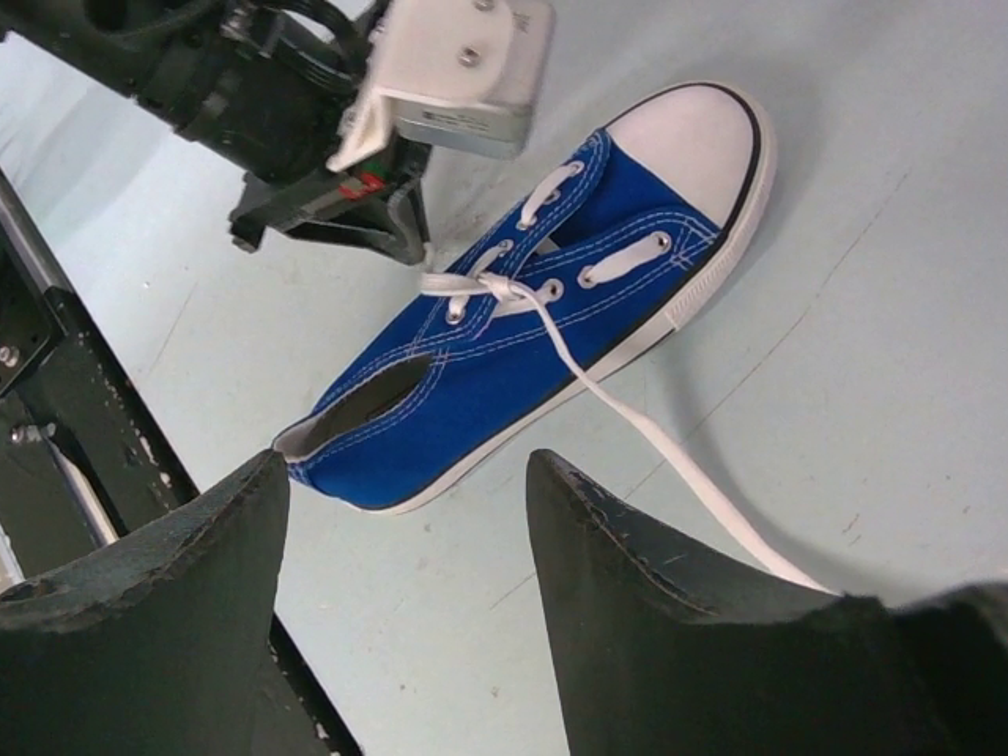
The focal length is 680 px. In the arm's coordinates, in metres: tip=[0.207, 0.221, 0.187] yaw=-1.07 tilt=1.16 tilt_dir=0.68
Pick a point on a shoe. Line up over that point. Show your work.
Shoe: at (604, 260)
Spot straight below the gripper: (560, 504)
Offset right in the image ≈ 0.033 m
Offset up in the image ≈ 0.095 m
Image right, in the arm's axes = (cos(yaw), sin(yaw)) = (cos(-1.07), sin(-1.07)) = (0.480, -0.877)
Image up, in the arm's axes = (-sin(yaw), cos(yaw)) = (0.877, 0.480)
Move = offset right × image right + offset up × image up = 0.033 × (0.480, -0.877) + 0.095 × (0.877, 0.480) = (0.099, 0.017) m
Goal = tip + move = (0.207, 0.221) + (0.099, 0.017) = (0.306, 0.238) m
Distance to move = √(0.099² + 0.017²) = 0.100 m
Lined up already (within 0.02 m)? 0.100 ≥ 0.02, so no
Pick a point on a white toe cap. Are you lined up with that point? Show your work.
White toe cap: at (687, 133)
Spot straight below the gripper: (560, 504)
Offset right in the image ≈ 0.071 m
Offset up in the image ≈ 0.148 m
Image right, in the arm's axes = (cos(yaw), sin(yaw)) = (cos(-1.07), sin(-1.07)) = (0.480, -0.877)
Image up, in the arm's axes = (-sin(yaw), cos(yaw)) = (0.877, 0.480)
Move = offset right × image right + offset up × image up = 0.071 × (0.480, -0.877) + 0.148 × (0.877, 0.480) = (0.164, 0.009) m
Goal = tip + move = (0.207, 0.221) + (0.164, 0.009) = (0.371, 0.230) m
Distance to move = √(0.164² + 0.009²) = 0.164 m
Lined up (within 0.02 m)? 0.164 ≥ 0.02, so no
